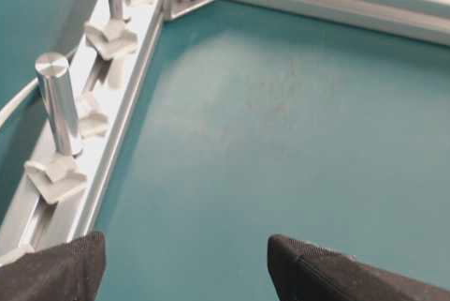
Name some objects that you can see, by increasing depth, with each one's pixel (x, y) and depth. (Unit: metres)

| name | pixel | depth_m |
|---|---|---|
| silver metal cylinder | [52, 68] | 0.213 |
| white plastic clip | [56, 180] | 0.248 |
| white plastic clip | [93, 121] | 0.266 |
| white plastic clip | [112, 39] | 0.286 |

